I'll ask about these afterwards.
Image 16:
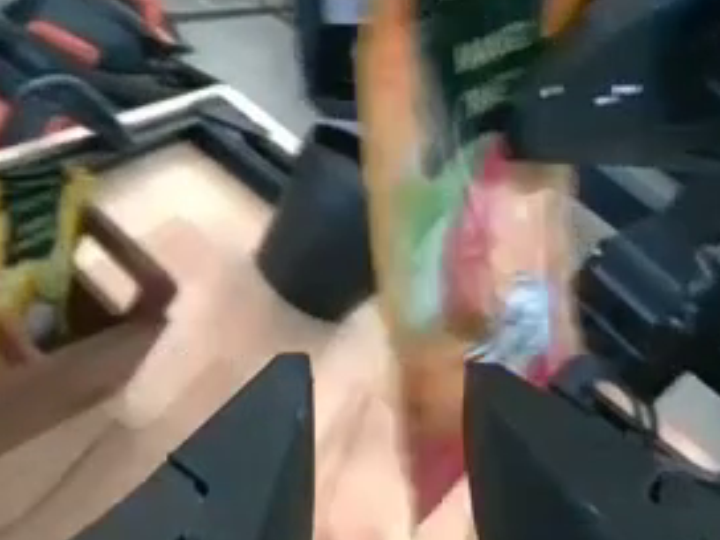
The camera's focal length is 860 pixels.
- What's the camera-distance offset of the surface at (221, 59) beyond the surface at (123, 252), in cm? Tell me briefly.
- That's about 307.2 cm.
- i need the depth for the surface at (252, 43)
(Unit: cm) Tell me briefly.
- That's 387.1 cm.
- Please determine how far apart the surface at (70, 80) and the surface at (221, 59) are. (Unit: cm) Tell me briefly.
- Roughly 303.5 cm.
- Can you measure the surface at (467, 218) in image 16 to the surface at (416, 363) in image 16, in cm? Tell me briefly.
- Close to 2.2 cm.
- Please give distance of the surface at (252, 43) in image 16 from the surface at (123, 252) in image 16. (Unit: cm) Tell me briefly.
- I'd say 365.1 cm.
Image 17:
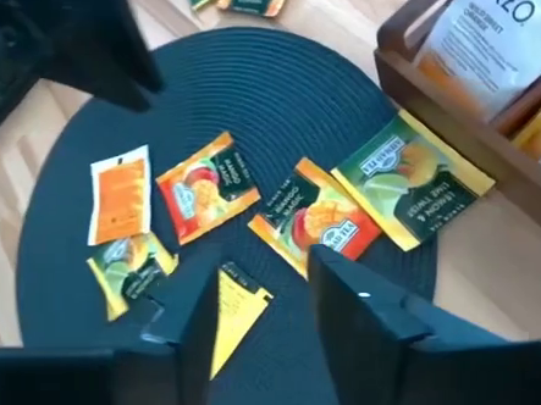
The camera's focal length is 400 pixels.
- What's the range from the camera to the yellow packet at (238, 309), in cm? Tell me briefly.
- Depth: 28.6 cm.
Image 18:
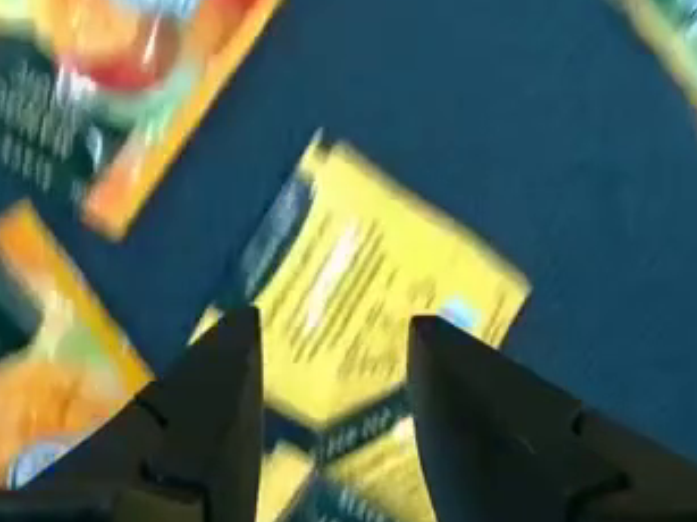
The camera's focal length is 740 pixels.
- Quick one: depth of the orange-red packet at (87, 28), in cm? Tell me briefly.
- 17.2 cm, roughly.
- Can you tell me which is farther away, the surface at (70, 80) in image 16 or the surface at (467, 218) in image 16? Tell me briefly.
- The surface at (70, 80) in image 16 is deeper.
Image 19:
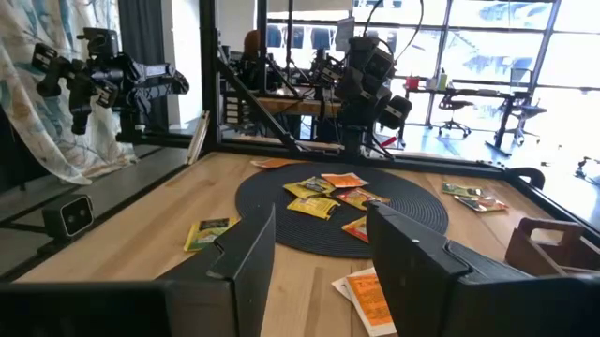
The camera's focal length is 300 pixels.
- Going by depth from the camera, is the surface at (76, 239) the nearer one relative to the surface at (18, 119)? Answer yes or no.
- Yes
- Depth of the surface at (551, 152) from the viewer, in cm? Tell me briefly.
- Its depth is about 403.2 cm.
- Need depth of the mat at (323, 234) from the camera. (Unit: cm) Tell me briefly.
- That's 44.7 cm.
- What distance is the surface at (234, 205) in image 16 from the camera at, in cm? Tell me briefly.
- That's 65.1 cm.
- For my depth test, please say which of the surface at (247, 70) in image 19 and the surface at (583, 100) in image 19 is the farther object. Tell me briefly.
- The more distant is the surface at (583, 100) in image 19.
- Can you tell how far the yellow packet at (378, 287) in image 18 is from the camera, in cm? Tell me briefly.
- The depth is 19.8 cm.
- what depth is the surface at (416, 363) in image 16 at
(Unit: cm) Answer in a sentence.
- The camera is 11.6 cm from the surface at (416, 363) in image 16.
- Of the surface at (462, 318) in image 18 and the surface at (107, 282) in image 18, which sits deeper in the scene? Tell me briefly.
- The surface at (462, 318) in image 18.
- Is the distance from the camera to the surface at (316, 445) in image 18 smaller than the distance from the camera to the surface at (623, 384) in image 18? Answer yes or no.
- Yes
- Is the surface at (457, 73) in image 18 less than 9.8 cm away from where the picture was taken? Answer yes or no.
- No
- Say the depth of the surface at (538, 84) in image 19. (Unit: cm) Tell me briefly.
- The surface at (538, 84) in image 19 sits about 424.1 cm away.
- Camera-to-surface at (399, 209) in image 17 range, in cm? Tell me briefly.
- About 26.4 cm from the camera.
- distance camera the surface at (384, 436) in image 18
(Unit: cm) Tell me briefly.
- 19.8 cm.
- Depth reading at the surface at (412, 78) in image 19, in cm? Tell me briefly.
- About 449.3 cm from the camera.
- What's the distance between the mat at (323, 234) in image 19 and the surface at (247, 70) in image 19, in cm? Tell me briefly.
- The distance is about 160.3 cm.
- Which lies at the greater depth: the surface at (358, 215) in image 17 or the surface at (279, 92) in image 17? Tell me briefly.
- I'd go with the surface at (279, 92) in image 17.
